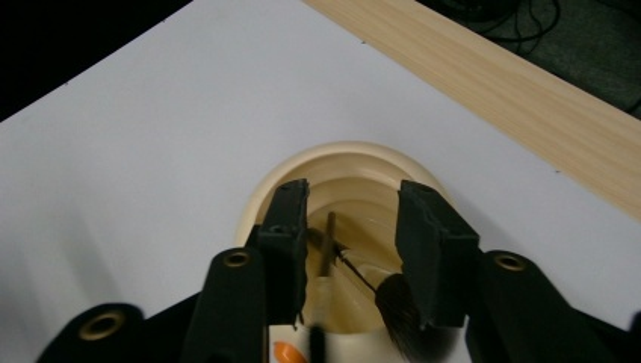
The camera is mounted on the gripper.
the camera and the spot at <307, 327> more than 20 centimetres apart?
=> No.
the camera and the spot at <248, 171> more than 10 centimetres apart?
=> Yes.
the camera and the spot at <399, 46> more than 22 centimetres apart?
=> Yes.
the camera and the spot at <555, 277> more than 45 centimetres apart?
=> No.
